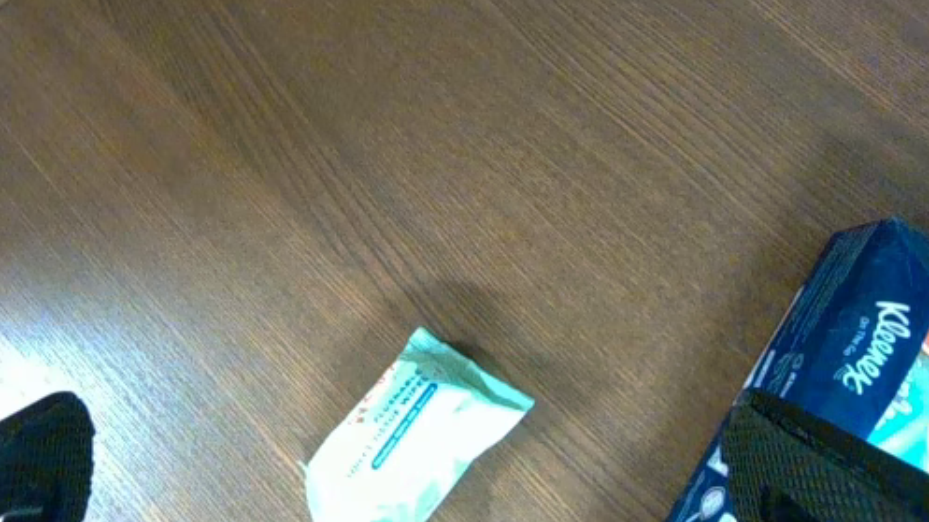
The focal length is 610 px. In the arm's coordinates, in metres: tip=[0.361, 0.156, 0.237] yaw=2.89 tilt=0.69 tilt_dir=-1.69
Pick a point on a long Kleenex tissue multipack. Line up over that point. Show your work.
Long Kleenex tissue multipack: pixel (892, 356)
Going straight down, the gripper lands at: (474, 375)
Gap right in the image ≈ 0.180 m
Gap up in the image ≈ 0.010 m
Image right, in the arm's axes = (cos(yaw), sin(yaw)) = (cos(2.89), sin(2.89)) = (-0.969, 0.249)
Image up, in the arm's axes = (-sin(yaw), cos(yaw)) = (-0.249, -0.969)
Move = gap right · image right + gap up · image up = 0.180 · (-0.969, 0.249) + 0.010 · (-0.249, -0.969) = (-0.177, 0.035) m
Goal = tip + move = (0.361, 0.156) + (-0.177, 0.035) = (0.184, 0.191) m
Length of the move = √((-0.177)² + 0.035²) = 0.180 m
Lined up to begin with (within 0.02 m)? 0.180 ≥ 0.02, so no
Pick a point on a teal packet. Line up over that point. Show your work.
Teal packet: pixel (436, 412)
Going straight down, the gripper lands at: (474, 375)
Gap right in the image ≈ -0.018 m
Gap up in the image ≈ -0.017 m
Image right, in the arm's axes = (cos(yaw), sin(yaw)) = (cos(2.89), sin(2.89)) = (-0.969, 0.249)
Image up, in the arm's axes = (-sin(yaw), cos(yaw)) = (-0.249, -0.969)
Move = gap right · image right + gap up · image up = -0.018 · (-0.969, 0.249) + (-0.017) · (-0.249, -0.969) = (0.022, 0.012) m
Goal = tip + move = (0.361, 0.156) + (0.022, 0.012) = (0.383, 0.168) m
Length of the move = √(0.022² + 0.012²) = 0.025 m
Lined up to begin with (within 0.02 m)? 0.025 ≥ 0.02, so no
